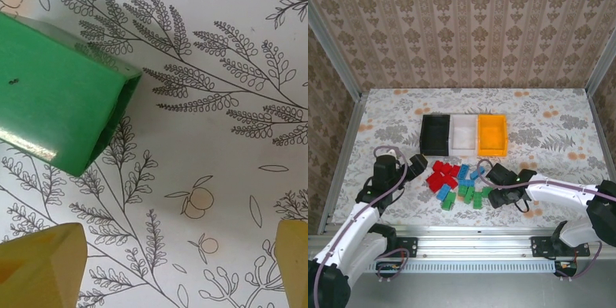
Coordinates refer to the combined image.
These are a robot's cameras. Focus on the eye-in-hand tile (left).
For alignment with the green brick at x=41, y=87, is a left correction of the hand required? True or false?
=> True.
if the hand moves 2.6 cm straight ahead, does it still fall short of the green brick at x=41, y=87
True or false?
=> False.
